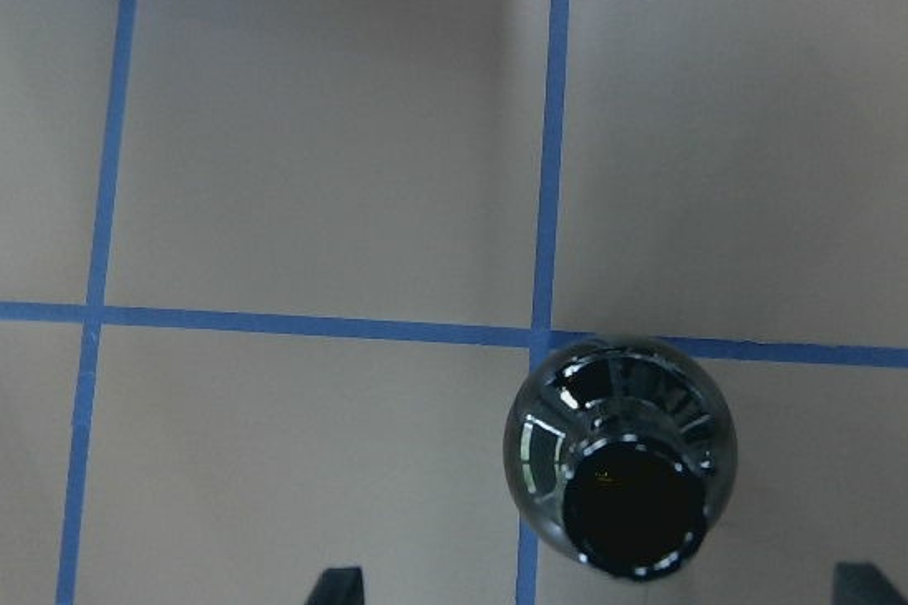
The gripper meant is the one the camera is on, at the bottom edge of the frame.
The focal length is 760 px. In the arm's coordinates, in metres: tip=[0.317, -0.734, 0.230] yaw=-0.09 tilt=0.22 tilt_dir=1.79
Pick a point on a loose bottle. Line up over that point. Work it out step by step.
Loose bottle: pixel (630, 462)
Spot straight below the gripper: (590, 469)
Offset right in the picture ≈ 0.007 m
Offset up in the picture ≈ 0.028 m
Picture right, in the arm's axes = (cos(yaw), sin(yaw)) = (cos(-0.09), sin(-0.09)) = (0.996, -0.090)
Picture up, in the arm's axes = (-sin(yaw), cos(yaw)) = (0.090, 0.996)
Move = offset right · picture right + offset up · picture up = 0.007 · (0.996, -0.090) + 0.028 · (0.090, 0.996) = (0.009, 0.027) m
Target = tip + move = (0.317, -0.734) + (0.009, 0.027) = (0.326, -0.707) m
Length of the move = √(0.009² + 0.027²) = 0.028 m
Lined up to begin with (within 0.02 m)? 0.028 ≥ 0.02, so no
